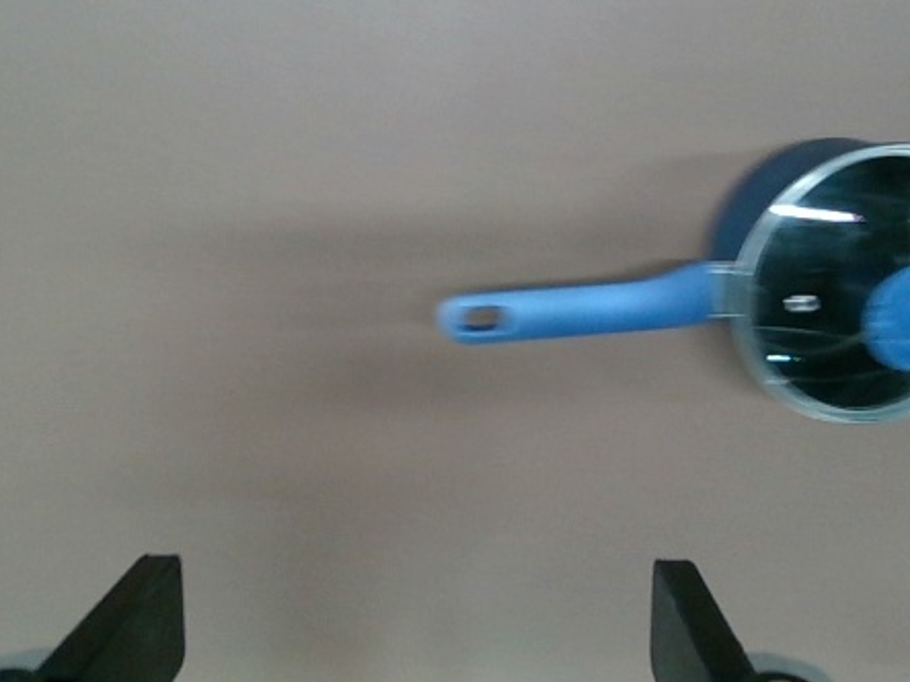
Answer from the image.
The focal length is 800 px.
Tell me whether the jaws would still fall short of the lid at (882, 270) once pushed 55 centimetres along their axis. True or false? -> False.
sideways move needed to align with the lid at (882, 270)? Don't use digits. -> Twenty-five centimetres to the right.
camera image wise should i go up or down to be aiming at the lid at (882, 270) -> Up.
